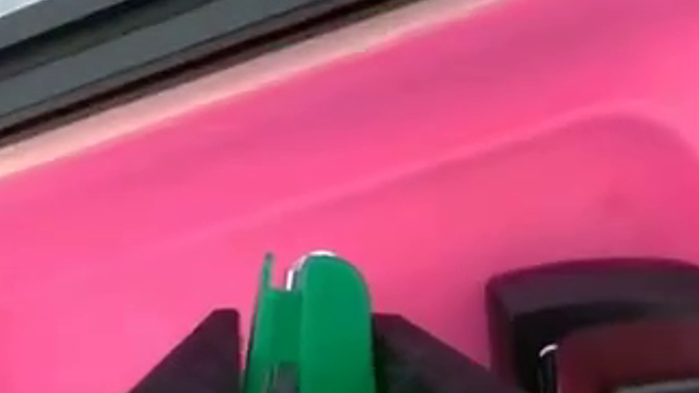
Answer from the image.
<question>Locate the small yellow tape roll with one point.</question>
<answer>can't see any small yellow tape roll</answer>
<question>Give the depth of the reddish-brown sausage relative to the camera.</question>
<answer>not in view</answer>
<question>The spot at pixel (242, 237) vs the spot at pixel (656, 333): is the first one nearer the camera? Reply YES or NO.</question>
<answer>NO</answer>
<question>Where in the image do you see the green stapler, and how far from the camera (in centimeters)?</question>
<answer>(309, 389), 9.4 centimeters</answer>
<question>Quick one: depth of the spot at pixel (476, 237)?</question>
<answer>13.9 centimeters</answer>
